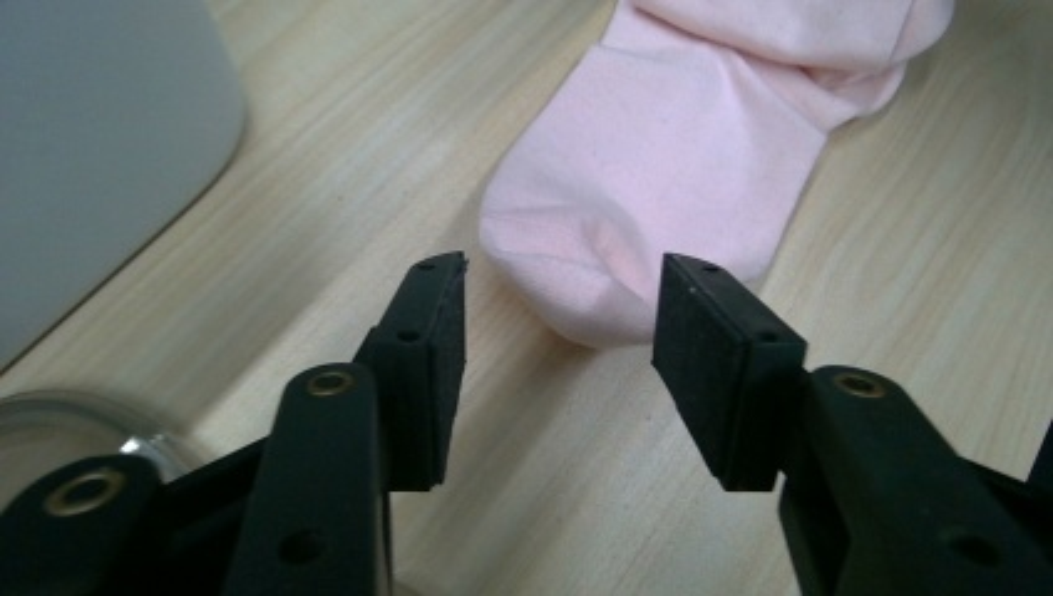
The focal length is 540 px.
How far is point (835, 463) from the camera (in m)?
0.056
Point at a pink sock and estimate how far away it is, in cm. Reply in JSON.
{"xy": [656, 167], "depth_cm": 16.1}
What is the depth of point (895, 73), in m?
0.184
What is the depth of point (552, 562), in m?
0.131
